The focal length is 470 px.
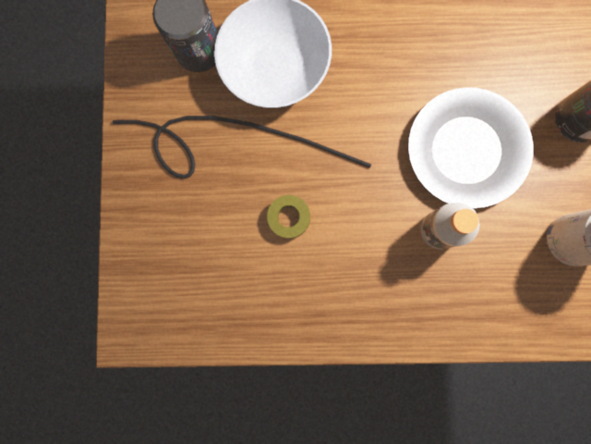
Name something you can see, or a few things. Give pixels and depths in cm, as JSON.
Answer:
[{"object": "bottle", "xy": [450, 226], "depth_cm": 58.3}, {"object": "plate", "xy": [471, 147], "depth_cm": 68.9}]

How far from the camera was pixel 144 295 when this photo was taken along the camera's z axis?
68.7 centimetres

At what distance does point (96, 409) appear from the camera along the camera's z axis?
4.546 feet

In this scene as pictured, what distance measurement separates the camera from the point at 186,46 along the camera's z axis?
636 millimetres

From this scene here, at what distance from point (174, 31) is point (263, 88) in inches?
6.06

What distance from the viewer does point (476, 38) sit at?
71.1 cm

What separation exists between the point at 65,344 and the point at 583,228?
138.5cm

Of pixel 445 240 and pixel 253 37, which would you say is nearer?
pixel 445 240

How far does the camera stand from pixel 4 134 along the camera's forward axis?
1.489m

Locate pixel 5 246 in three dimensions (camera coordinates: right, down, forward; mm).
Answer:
(-898, 76, 1449)

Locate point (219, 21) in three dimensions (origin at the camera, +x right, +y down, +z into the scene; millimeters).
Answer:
(-119, -311, 729)

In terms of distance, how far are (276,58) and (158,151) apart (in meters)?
0.228

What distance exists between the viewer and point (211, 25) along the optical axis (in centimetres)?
64.4

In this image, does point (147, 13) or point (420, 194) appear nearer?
point (420, 194)

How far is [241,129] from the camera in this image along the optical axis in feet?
2.325

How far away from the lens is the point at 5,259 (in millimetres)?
1445

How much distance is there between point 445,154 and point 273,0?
335mm
